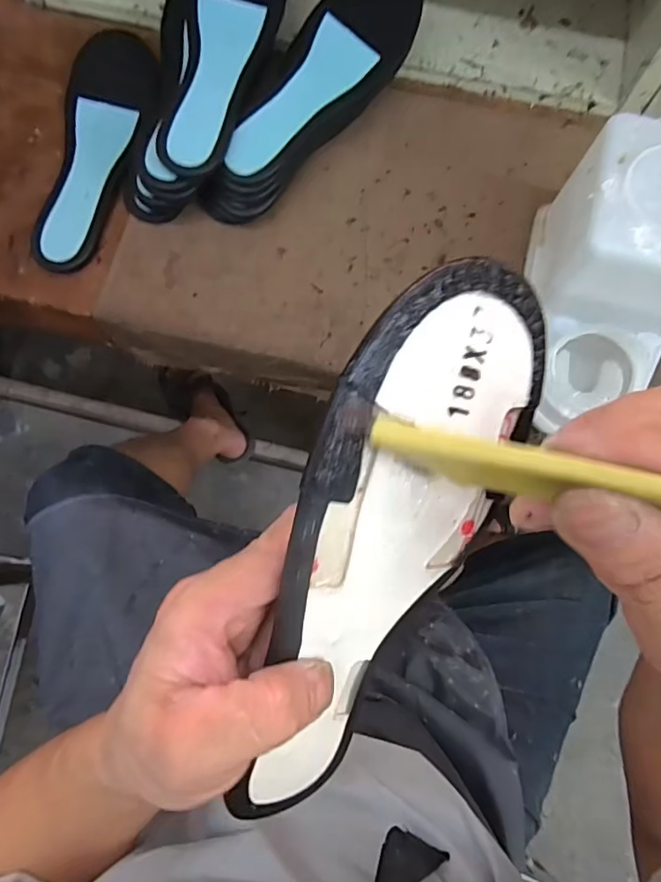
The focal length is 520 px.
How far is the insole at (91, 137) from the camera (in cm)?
46.3
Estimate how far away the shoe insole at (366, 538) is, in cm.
17.9
